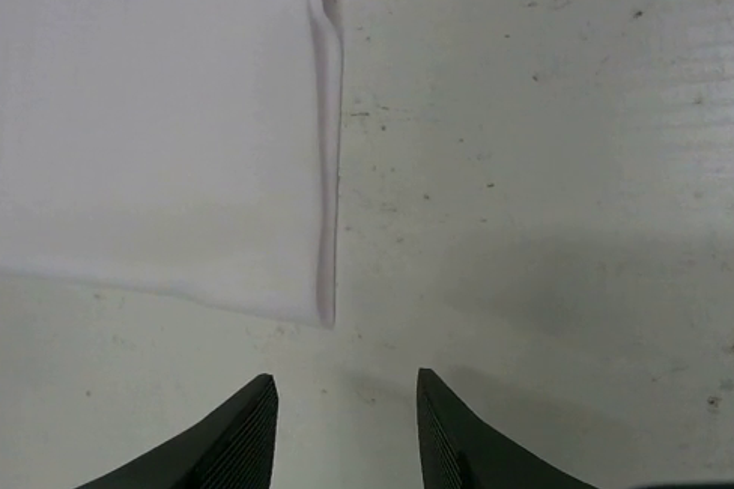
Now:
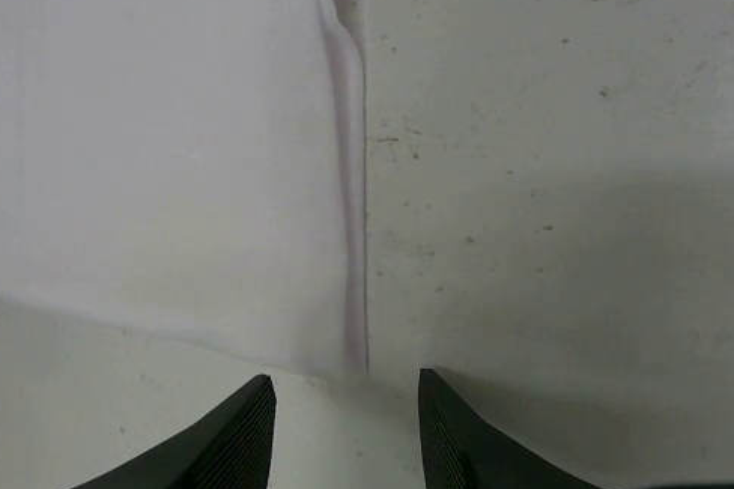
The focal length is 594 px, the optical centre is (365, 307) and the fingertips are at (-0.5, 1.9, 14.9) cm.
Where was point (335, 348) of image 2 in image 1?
[307, 296]
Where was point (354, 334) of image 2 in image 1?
[323, 284]
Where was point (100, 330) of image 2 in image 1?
[72, 295]
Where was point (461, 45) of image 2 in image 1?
[424, 37]
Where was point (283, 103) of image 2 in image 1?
[270, 82]
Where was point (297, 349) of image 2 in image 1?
[270, 298]
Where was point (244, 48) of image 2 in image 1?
[237, 34]
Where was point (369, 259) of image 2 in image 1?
[339, 217]
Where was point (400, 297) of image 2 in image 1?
[365, 248]
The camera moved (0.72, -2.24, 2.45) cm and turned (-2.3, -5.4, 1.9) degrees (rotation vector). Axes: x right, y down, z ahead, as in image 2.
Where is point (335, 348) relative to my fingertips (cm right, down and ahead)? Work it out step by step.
Match in image 1: (307, 296)
Lens distortion: small
With the camera's turn undone = (307, 296) rotated by (2.3, 5.4, -1.9) degrees = (362, 273)
Shift in y = 273 - 348 = -75 px
Pixels from centre = 273 - 307 = -34 px
Depth = (focal length × move down - pixels from centre × move ahead) / shift = (594 × (-2.24) - (-34) × 2.45) / (-75) = (-1330.56 - (-83.3)) / (-75) = -1247.26 / (-75) = 16.6 cm
Right of the camera = (x - centre x) × depth / focal length = (335 - 365) × 16.6 / 594 = -0.8 cm
Down from the camera = (y - centre y) × depth / focal length = (348 - 307) × 16.6 / 594 = 1.1 cm
Offset = (right, down, depth) - fingertips = (-0.8, 1.1, 16.6) - (-0.5, 1.9, 14.9) = (-0.3, -0.8, 1.7) cm
Would closing now pinch that exact spot? no
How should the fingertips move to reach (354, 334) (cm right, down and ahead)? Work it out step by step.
Match in image 1: (323, 284)
Lens distortion: small
With the camera's turn undone = (323, 284) rotated by (2.3, 5.4, -1.9) degrees = (378, 261)
Shift in y = 261 - 334 = -73 px
Pixels from centre = 261 - 307 = -46 px
Depth = (focal length × move down - pixels from centre × move ahead) / shift = (594 × (-2.24) - (-46) × 2.45) / (-73) = (-1330.56 - (-112.7)) / (-73) = -1217.86 / (-73) = 16.7 cm
Right of the camera = (x - centre x) × depth / focal length = (354 - 365) × 16.7 / 594 = -0.3 cm
Down from the camera = (y - centre y) × depth / focal length = (334 - 307) × 16.7 / 594 = 0.8 cm
Offset = (right, down, depth) - fingertips = (-0.3, 0.8, 16.7) - (-0.5, 1.9, 14.9) = (0.2, -1.1, 1.8) cm
Would closing now pinch that exact spot? no
